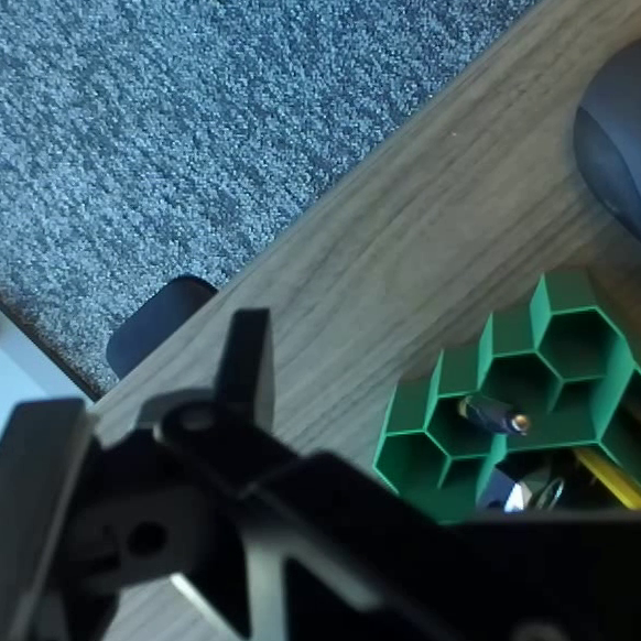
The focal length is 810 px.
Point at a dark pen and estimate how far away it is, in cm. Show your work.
Pixel: (493, 414)
Edges: (458, 403), (528, 429)
Size in the image = √((528 - 458)² + (429 - 403)²) = 75 px
True size ≈ 2.5 cm
Depth = focal length × true size / size in the image = 810 × 2.5 / 75 = 27.0 cm
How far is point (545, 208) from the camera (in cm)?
30.2
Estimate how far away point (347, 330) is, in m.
0.33
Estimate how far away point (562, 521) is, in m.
0.10
